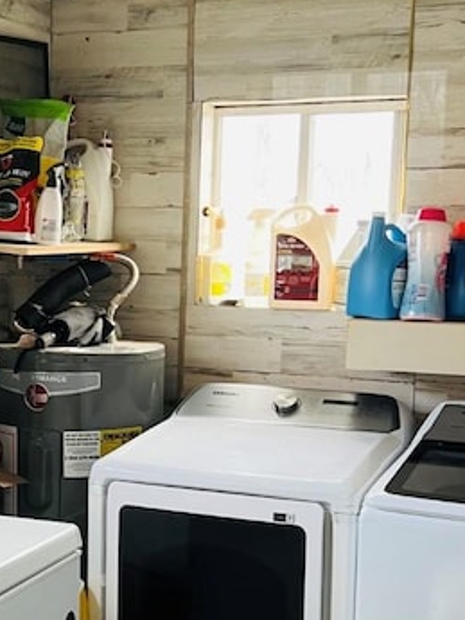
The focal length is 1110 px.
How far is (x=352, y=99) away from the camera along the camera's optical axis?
318 centimetres

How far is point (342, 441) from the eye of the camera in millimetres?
2847

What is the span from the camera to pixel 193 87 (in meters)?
3.30

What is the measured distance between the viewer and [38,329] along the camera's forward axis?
311 cm

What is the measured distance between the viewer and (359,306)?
115 inches

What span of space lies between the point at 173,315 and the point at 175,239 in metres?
0.23

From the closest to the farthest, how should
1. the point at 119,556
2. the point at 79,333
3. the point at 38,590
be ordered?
the point at 38,590, the point at 119,556, the point at 79,333

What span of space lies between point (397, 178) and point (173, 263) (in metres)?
0.70

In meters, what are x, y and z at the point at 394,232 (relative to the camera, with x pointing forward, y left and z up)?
(2.97, -0.42, 0.20)

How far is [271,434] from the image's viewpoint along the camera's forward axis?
9.54 feet

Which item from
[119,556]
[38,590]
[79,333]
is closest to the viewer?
[38,590]

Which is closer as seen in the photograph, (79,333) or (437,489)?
(437,489)

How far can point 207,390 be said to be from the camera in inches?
126

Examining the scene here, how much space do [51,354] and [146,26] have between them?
1.06m

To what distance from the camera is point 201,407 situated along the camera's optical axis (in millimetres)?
3159

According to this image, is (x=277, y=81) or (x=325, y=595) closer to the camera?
(x=325, y=595)

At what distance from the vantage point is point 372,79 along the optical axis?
3145mm

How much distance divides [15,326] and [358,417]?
3.45 ft

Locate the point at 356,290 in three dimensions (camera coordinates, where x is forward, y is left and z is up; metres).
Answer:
(2.92, -0.32, 0.05)

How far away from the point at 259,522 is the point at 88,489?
1.67 feet

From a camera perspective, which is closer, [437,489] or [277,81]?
[437,489]

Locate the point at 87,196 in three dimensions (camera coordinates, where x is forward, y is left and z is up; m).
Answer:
(3.27, 0.43, 0.33)

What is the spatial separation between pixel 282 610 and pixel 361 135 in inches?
56.3
